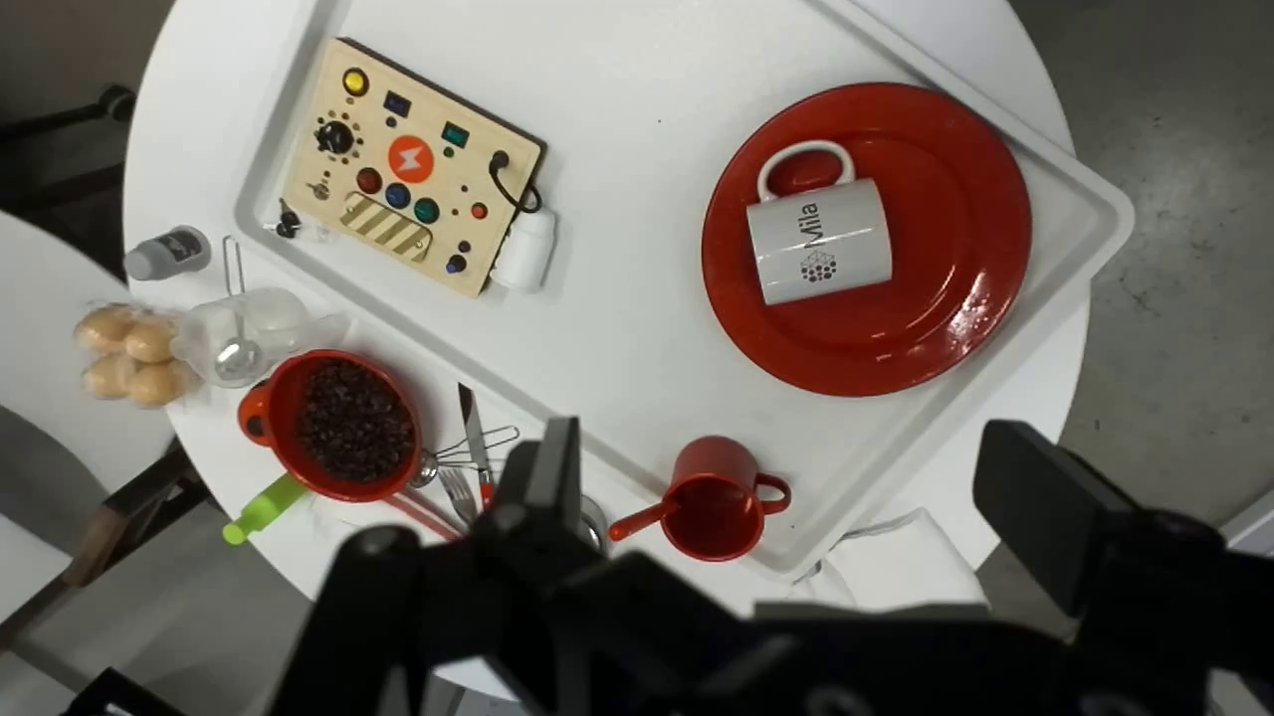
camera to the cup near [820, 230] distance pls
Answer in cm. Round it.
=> 54
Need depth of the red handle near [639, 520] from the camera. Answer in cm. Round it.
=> 60
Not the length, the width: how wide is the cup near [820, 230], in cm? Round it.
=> 10
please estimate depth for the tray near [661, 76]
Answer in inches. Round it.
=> 23
